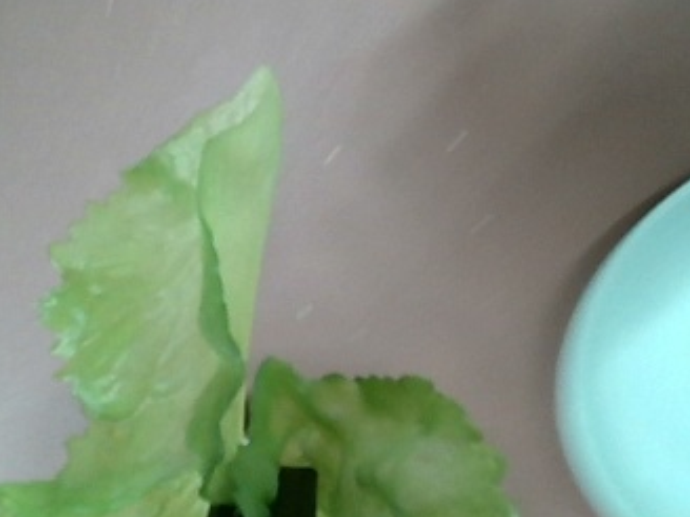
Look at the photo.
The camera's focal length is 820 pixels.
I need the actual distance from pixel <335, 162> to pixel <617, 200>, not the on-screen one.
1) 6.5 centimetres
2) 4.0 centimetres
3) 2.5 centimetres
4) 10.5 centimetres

4)

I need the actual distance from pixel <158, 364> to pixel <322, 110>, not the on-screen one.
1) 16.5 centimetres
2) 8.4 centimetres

1)

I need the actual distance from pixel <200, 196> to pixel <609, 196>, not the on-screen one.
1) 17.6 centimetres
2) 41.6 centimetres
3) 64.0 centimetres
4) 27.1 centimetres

1)

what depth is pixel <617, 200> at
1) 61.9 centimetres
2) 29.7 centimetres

2)

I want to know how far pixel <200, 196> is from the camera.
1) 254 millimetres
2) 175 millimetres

2)

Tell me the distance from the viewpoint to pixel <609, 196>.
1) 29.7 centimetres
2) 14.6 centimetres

1)

